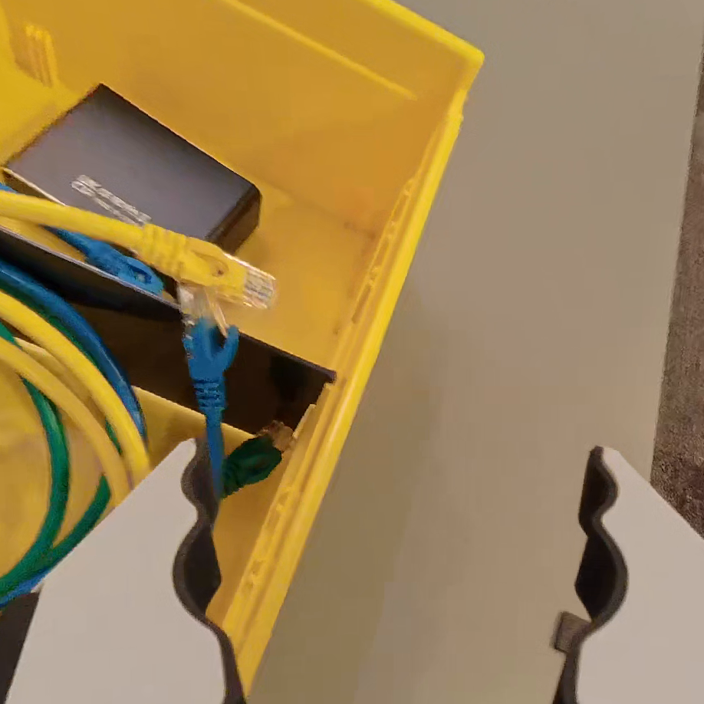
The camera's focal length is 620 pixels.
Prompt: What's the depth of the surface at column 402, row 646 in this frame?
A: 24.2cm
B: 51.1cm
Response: A

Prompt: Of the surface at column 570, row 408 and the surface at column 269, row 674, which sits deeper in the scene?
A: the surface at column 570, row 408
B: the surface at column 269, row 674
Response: A

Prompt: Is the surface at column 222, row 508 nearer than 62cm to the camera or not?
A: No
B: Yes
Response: B

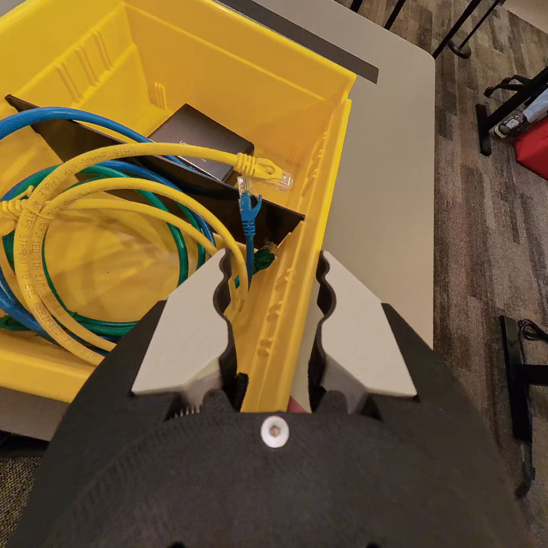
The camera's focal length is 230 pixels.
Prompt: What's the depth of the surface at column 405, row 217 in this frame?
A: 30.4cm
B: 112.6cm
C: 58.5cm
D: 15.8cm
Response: A

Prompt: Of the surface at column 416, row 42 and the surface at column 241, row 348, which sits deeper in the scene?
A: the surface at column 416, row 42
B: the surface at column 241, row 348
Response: A

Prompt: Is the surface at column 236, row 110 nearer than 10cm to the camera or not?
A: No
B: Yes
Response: A

